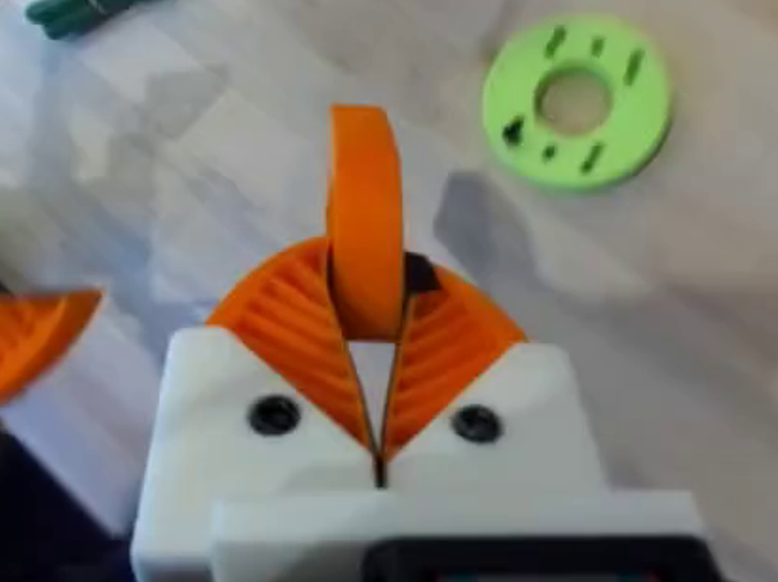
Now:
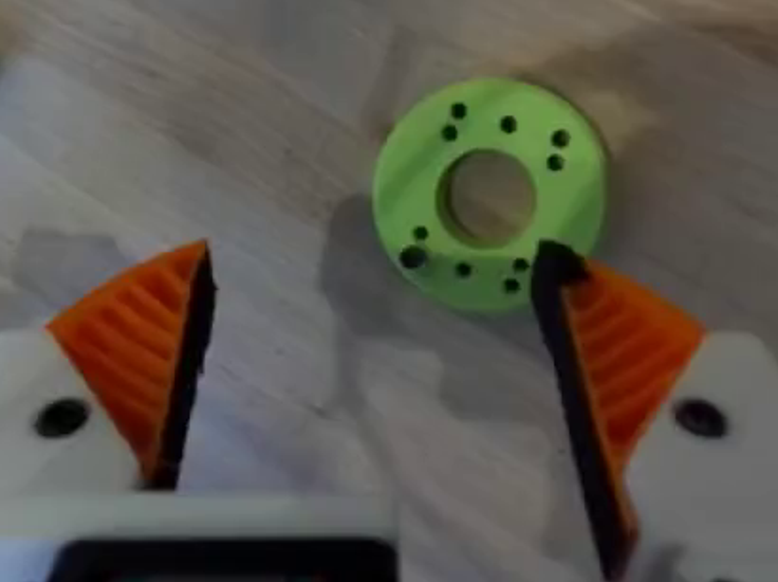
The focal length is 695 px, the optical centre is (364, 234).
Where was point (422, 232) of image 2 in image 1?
[516, 127]
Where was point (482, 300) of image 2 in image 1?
[559, 180]
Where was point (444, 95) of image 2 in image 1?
[549, 25]
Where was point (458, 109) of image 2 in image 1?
[559, 33]
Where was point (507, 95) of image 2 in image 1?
[599, 24]
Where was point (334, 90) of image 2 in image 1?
[458, 24]
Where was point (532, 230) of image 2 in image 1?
[607, 125]
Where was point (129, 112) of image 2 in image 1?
[287, 30]
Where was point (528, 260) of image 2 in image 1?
[603, 148]
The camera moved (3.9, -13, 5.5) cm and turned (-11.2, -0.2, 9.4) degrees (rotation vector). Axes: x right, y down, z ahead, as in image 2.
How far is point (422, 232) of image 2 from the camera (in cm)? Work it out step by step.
Same point in image 1: (516, 127)
Lens distortion: small
Corrected for the turn = (516, 127) rotated by (11.2, 0.2, -9.4) degrees = (495, -43)
Shift in y = -43 - 232 = -275 px
Pixels from centre = -43 - 234 = -277 px
Depth = (focal length × move down - pixels from centre × move ahead) / shift = (695 × (-13) - (-277) × 5.5) / (-275) = (-9035 - (-1523.5)) / (-275) = -7511.5 / (-275) = 27.3 cm
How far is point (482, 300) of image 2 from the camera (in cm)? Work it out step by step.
Same point in image 1: (559, 180)
Lens distortion: small
Corrected for the turn = (559, 180) rotated by (11.2, 0.2, -9.4) degrees = (546, 7)
Shift in y = 7 - 300 = -293 px
Pixels from centre = 7 - 234 = -227 px
Depth = (focal length × move down - pixels from centre × move ahead) / shift = (695 × (-13) - (-227) × 5.5) / (-293) = (-9035 - (-1248.5)) / (-293) = -7786.5 / (-293) = 26.6 cm
